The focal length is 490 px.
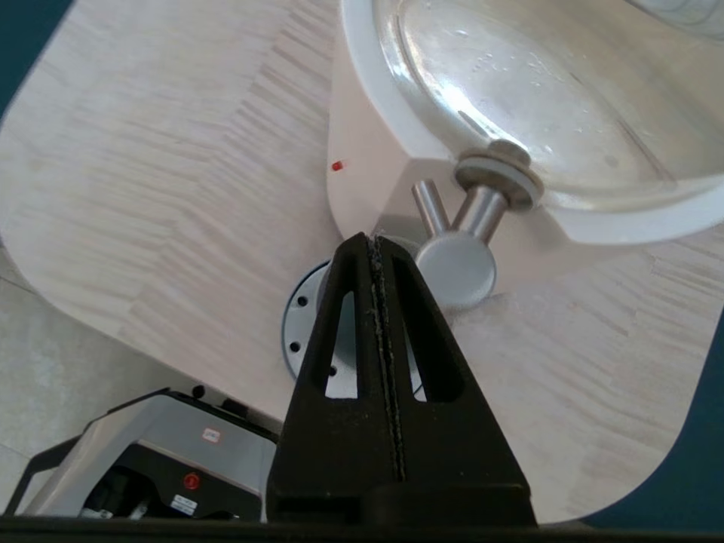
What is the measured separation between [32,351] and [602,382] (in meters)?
1.218

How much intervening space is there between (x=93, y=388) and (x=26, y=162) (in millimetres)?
876

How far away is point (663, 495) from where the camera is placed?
2.324ft

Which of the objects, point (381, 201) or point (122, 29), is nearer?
point (381, 201)

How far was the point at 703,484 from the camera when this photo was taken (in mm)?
730

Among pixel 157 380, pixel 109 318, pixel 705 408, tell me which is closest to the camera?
pixel 109 318

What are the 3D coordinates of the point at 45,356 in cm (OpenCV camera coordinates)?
(-76.4, 20.4, 111.9)

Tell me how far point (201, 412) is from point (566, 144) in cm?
84.7

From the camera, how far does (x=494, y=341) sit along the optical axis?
427 millimetres

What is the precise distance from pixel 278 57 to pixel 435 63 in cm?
30.9

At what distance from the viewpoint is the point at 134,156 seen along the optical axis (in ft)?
1.378

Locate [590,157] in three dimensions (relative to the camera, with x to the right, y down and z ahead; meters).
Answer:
(0.082, -0.041, 0.184)

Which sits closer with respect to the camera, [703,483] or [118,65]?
[118,65]

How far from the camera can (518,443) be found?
41.5cm

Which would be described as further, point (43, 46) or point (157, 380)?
point (157, 380)

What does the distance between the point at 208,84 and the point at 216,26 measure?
0.060m

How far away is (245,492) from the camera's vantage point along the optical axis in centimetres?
86.8

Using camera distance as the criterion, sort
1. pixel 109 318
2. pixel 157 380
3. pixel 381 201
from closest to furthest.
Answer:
1. pixel 381 201
2. pixel 109 318
3. pixel 157 380

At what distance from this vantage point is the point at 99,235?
406mm

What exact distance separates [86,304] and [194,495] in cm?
60.3

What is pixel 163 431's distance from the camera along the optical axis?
2.849 ft

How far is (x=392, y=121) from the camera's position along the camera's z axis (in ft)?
0.621

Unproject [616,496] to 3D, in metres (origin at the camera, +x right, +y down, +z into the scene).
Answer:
(0.208, 0.185, 0.416)
